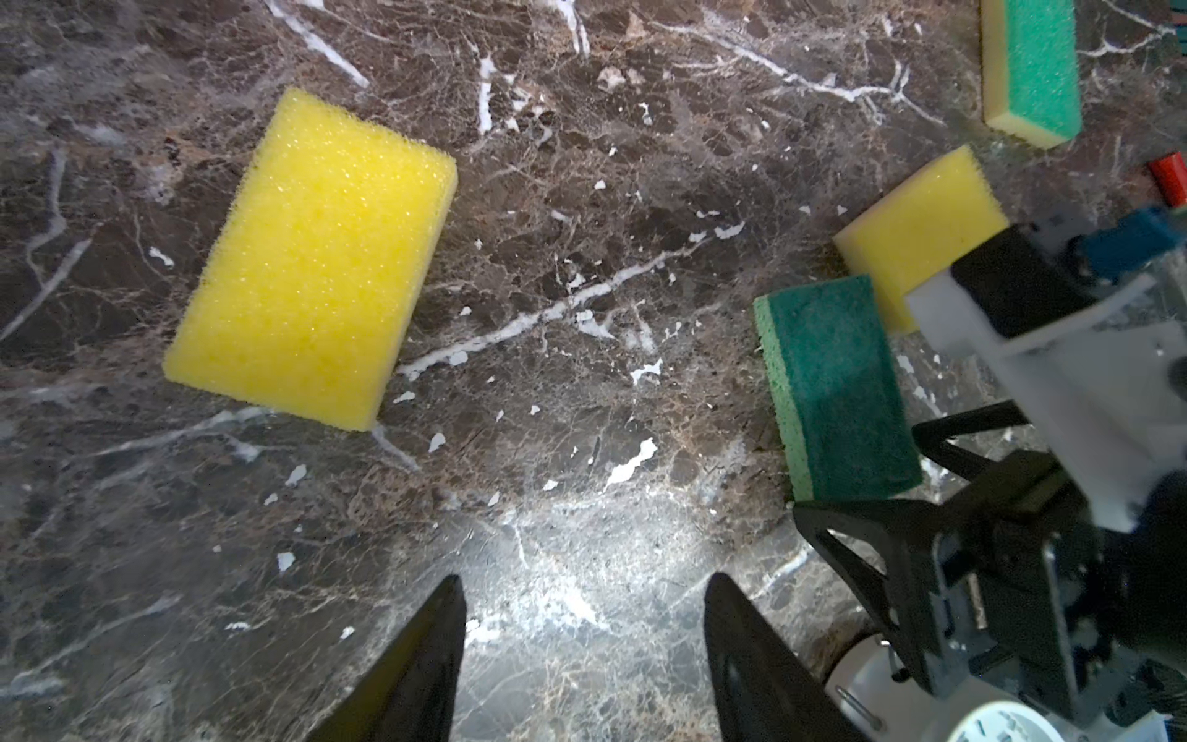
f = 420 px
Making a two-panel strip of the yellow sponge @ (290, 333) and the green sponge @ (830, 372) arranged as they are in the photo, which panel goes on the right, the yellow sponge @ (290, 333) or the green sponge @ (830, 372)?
the green sponge
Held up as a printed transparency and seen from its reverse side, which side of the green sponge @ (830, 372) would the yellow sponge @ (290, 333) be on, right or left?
right
